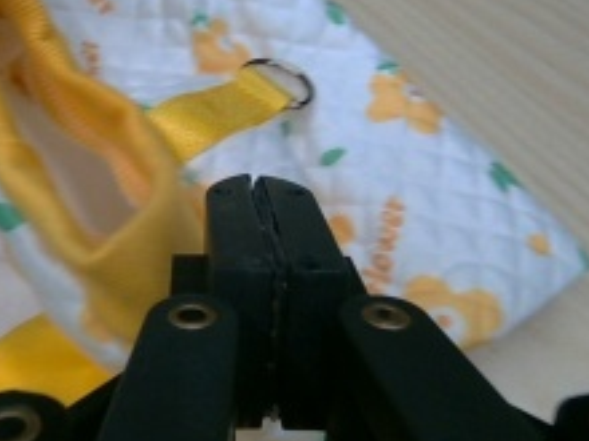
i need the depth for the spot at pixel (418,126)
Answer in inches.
Looks like 7.4 inches.
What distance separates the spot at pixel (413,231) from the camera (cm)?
It's about 17.2 centimeters away.
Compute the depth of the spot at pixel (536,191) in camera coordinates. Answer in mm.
Depth: 216 millimeters.
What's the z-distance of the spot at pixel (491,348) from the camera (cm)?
The spot at pixel (491,348) sits about 19.0 centimeters away.
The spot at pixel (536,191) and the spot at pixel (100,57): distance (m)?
That's roughly 0.158 meters.
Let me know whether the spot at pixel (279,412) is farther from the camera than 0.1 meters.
no
